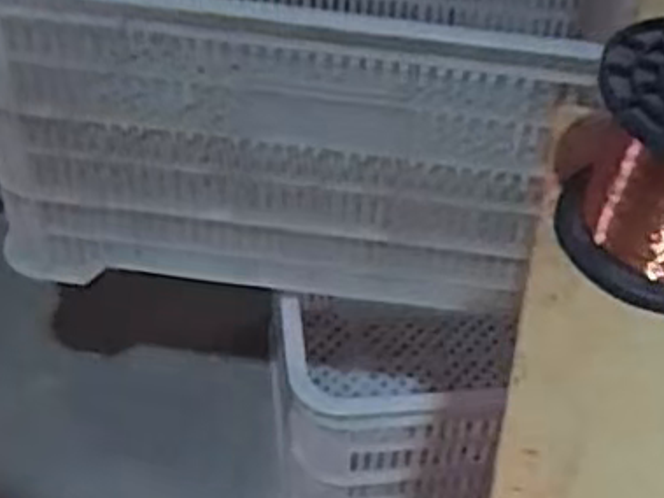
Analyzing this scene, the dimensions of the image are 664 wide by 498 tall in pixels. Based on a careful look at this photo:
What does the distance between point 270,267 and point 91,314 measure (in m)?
0.449

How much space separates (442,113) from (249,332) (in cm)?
48.8

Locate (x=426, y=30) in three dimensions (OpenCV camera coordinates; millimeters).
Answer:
(68, -156, 787)

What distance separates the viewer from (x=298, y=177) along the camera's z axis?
36.10 inches

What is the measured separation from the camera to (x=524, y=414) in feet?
1.393

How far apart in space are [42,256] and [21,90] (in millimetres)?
181

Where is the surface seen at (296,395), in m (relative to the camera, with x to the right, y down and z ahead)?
(-0.032, 0.134, 1.001)

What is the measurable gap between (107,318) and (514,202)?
0.612m

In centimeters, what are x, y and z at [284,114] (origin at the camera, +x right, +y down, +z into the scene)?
(-3.7, -10.5, 86.9)

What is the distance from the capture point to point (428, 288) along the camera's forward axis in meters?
0.991

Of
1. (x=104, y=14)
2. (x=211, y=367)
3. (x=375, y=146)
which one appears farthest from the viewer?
(x=211, y=367)

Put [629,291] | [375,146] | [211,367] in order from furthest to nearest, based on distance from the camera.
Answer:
[211,367], [375,146], [629,291]

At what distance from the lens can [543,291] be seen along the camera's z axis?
47.7 centimetres

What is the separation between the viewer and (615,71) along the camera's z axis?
0.456 metres

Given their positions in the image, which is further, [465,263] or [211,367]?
[211,367]

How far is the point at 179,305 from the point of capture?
1262 millimetres

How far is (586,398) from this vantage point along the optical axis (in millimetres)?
431

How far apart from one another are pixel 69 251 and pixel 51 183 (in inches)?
3.13

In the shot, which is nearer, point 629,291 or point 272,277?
point 629,291

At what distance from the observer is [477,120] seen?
86.7 centimetres

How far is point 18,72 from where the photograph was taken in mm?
844

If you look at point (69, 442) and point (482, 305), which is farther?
point (69, 442)

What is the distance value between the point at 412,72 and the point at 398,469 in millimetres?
416
